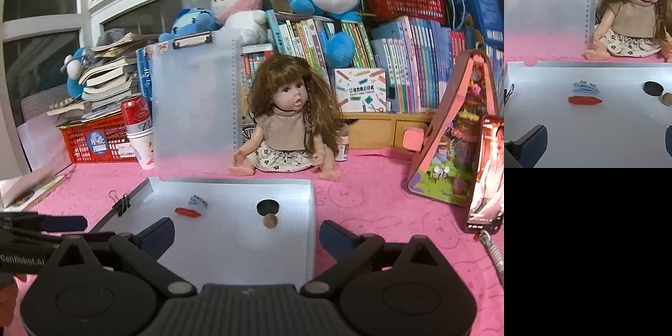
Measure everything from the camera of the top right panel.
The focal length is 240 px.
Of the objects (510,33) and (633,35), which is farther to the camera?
(633,35)

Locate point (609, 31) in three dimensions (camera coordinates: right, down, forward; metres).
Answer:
(0.045, -0.111, 0.492)

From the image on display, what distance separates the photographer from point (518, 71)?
1.148 ft

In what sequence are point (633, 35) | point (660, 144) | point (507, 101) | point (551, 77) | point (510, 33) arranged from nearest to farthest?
point (660, 144), point (507, 101), point (551, 77), point (510, 33), point (633, 35)

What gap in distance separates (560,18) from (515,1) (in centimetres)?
9.5

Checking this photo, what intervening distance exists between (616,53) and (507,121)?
0.905 ft

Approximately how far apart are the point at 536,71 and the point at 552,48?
11.0 cm

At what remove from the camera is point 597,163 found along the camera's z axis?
0.805 feet

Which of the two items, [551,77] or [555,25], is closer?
[551,77]

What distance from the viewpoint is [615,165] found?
245mm

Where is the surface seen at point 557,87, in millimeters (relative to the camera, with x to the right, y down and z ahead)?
(-45, 5, 351)

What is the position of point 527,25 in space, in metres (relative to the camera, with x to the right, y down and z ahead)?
(-0.116, -0.110, 0.436)

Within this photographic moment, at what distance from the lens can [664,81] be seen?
0.405 meters

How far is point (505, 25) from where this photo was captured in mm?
424

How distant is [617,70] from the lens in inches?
15.11

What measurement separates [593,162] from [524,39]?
0.933 ft

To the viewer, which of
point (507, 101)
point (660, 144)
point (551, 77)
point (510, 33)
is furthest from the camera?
point (510, 33)

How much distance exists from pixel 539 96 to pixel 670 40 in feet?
0.965

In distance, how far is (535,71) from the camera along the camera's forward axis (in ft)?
1.166

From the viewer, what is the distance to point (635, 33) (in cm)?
48.0

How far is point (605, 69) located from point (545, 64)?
9.6 centimetres

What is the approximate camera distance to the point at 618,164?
0.247 metres
